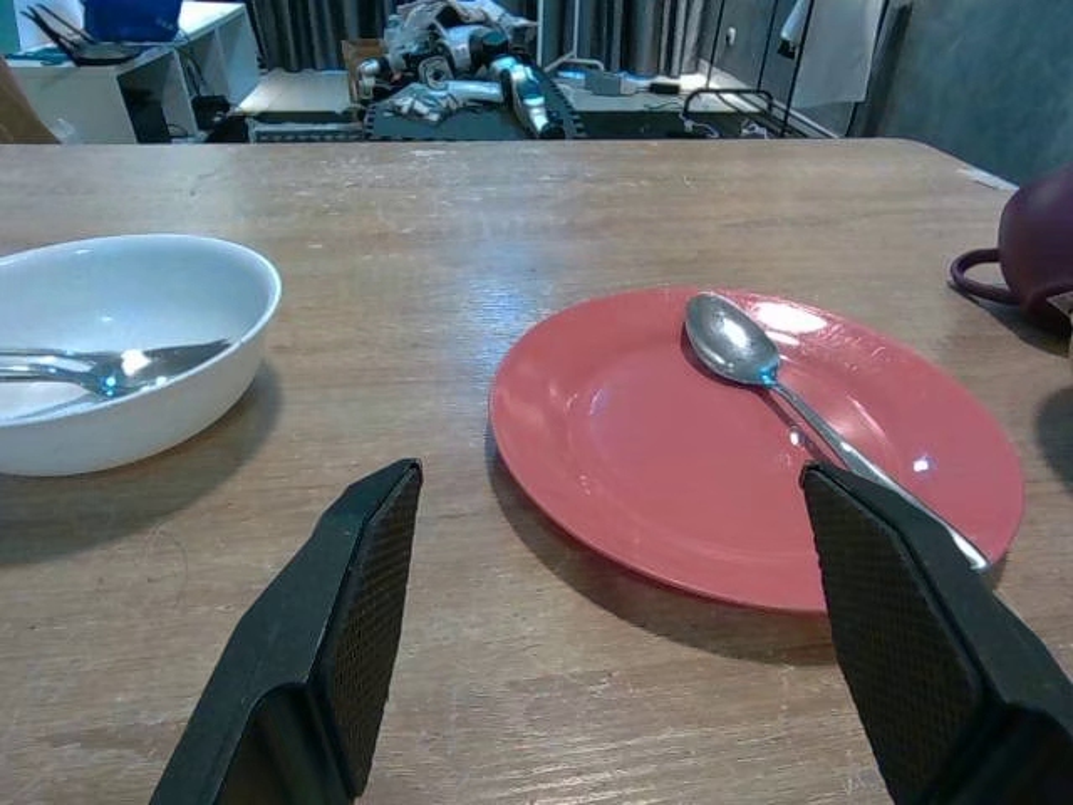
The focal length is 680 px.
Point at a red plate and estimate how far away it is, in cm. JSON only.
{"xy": [755, 440], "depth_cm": 26.8}
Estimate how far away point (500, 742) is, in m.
0.174
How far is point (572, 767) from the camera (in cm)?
17.0
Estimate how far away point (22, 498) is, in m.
0.231
